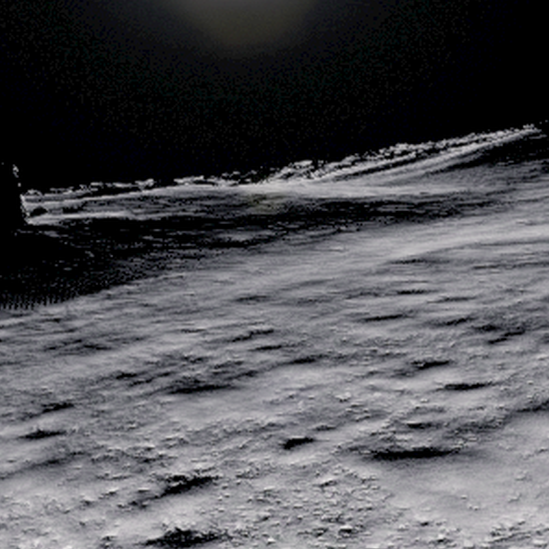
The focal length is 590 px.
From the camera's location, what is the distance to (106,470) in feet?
22.4

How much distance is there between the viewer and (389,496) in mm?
5203

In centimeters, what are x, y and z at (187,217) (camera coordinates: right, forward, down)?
(-413, 2813, -269)

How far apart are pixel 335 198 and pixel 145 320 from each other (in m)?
17.2

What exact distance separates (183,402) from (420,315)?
5.03 meters

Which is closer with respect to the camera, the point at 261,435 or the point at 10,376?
the point at 261,435

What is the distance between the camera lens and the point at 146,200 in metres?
33.6

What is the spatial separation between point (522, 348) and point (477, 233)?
1090cm

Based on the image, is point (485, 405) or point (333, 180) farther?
point (333, 180)

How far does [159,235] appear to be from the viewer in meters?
24.8

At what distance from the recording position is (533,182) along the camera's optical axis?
29.8 metres

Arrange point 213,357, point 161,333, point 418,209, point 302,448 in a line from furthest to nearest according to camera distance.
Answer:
point 418,209, point 161,333, point 213,357, point 302,448

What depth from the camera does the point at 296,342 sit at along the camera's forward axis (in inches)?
426

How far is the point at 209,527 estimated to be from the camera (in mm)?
5181

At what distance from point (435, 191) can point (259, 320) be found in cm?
2014

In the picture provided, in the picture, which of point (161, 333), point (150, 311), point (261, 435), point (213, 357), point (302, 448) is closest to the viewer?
point (302, 448)

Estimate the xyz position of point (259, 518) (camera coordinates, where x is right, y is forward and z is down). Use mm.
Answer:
(-132, 5194, 2161)

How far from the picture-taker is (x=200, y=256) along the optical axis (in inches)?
842

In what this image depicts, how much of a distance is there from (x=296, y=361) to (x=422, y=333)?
2.26 m

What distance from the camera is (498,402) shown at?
686 cm

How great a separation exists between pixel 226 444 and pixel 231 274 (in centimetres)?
1129

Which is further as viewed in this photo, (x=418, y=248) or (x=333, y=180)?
(x=333, y=180)

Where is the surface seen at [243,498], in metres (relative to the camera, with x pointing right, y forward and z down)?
(-0.30, 5.61, 2.14)
